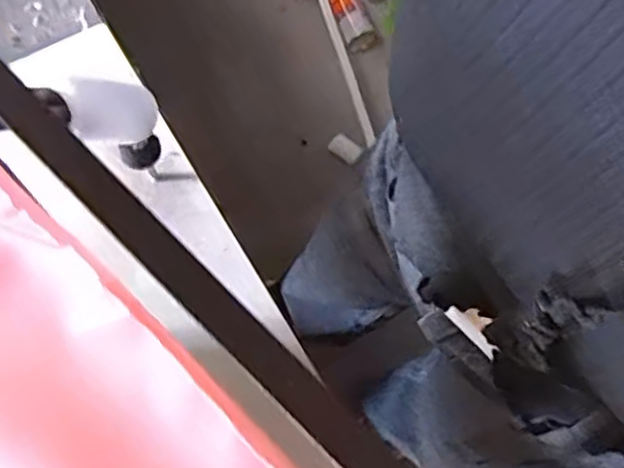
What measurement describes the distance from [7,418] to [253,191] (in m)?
1.242

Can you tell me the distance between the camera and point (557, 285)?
9.14 inches

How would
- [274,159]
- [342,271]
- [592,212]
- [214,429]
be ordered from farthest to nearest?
[274,159]
[342,271]
[214,429]
[592,212]

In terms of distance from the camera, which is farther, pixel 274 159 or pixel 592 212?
pixel 274 159

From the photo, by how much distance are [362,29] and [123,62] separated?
38.69 inches

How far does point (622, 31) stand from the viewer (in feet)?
0.595

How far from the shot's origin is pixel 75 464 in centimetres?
21.9

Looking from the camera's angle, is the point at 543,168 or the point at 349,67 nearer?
the point at 543,168

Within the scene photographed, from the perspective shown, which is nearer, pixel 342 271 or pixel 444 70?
pixel 444 70

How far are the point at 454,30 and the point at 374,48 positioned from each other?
1356mm

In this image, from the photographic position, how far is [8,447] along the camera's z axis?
20.9cm

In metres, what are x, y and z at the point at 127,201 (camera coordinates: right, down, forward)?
(-0.052, -0.009, 0.190)

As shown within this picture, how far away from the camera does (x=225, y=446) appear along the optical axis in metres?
0.254

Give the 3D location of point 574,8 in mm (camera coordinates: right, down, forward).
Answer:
(71, -61, 189)

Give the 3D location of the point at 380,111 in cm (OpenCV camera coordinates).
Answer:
(15.3, -27.2, 153.0)

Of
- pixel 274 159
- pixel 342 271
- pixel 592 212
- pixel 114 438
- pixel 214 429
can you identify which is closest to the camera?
pixel 592 212

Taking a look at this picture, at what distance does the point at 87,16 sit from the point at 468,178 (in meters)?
0.461

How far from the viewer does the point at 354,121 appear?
1.527m

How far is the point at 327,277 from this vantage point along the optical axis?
2.456 ft

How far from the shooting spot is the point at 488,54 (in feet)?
0.714

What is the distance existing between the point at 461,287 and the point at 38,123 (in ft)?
0.850

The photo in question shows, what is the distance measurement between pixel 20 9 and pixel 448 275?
1.456 feet

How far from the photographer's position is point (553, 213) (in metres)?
0.222
